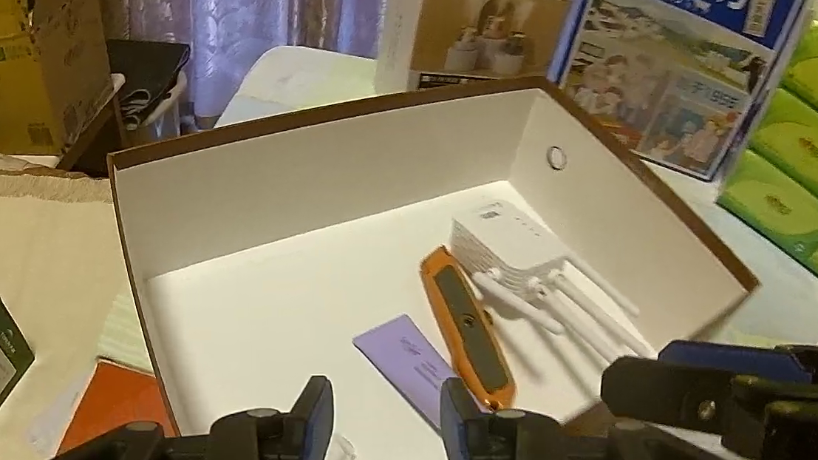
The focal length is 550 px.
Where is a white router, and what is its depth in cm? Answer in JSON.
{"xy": [513, 252], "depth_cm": 38.3}
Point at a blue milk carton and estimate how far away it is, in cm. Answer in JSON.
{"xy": [683, 30], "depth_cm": 46.1}
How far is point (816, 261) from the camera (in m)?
0.480
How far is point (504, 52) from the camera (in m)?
0.444
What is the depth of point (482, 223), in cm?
41.0
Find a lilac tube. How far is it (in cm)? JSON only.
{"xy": [404, 363], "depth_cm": 35.9}
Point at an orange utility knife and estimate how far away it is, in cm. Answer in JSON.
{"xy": [465, 333], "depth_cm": 36.4}
